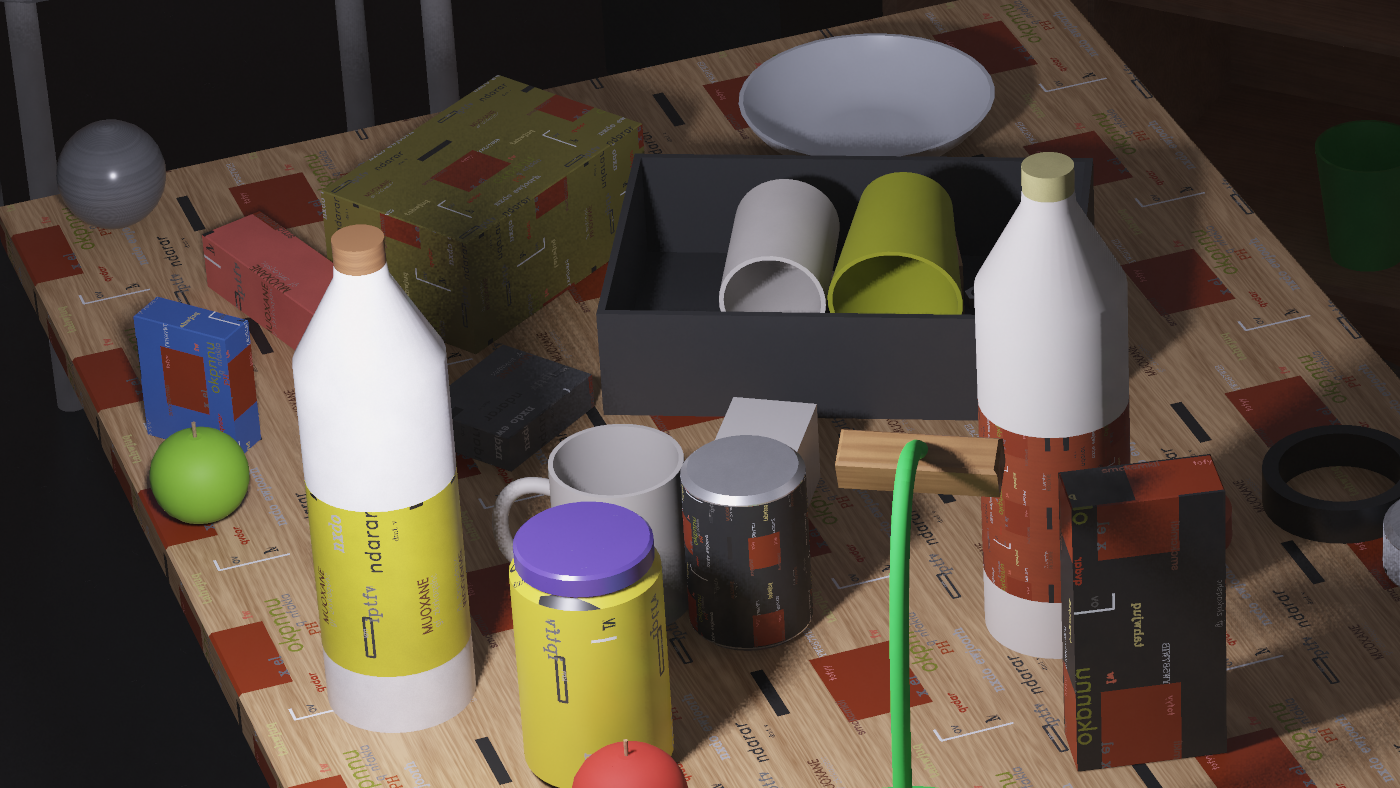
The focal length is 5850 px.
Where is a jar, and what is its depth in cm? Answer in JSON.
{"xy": [588, 636], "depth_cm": 329.3}
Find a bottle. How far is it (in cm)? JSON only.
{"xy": [383, 499], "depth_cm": 333.4}
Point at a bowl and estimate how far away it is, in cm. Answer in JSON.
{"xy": [867, 97], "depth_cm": 401.7}
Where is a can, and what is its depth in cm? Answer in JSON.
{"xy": [747, 542], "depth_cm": 342.7}
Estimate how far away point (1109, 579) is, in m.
3.285
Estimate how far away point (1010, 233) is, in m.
3.336
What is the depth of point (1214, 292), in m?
3.788
